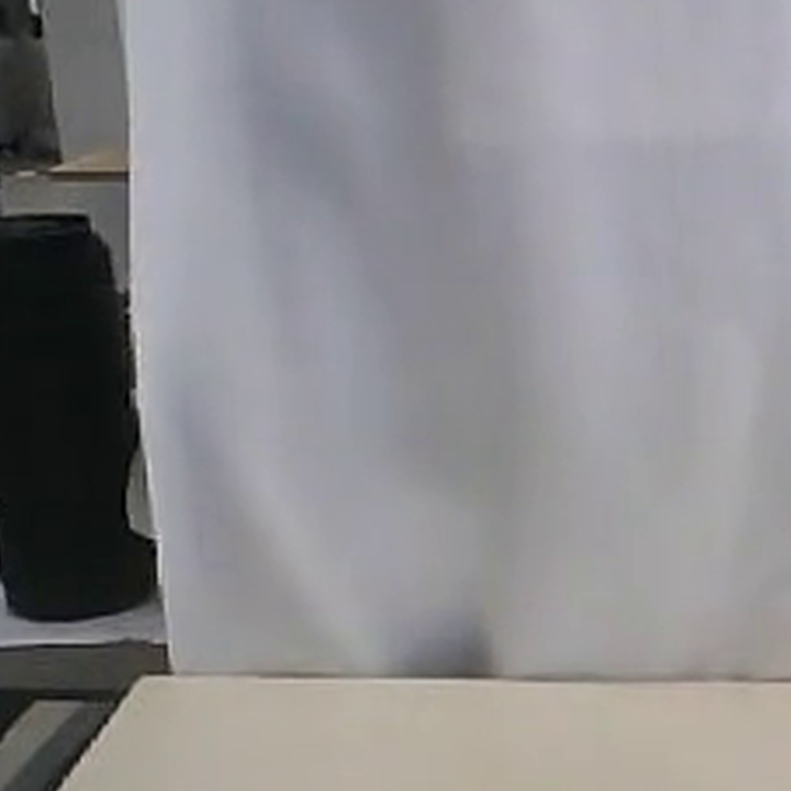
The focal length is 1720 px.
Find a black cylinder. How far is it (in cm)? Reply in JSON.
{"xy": [29, 274], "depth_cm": 72.9}
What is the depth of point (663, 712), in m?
0.67
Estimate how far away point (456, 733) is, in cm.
65.3
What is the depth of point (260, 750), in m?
0.65
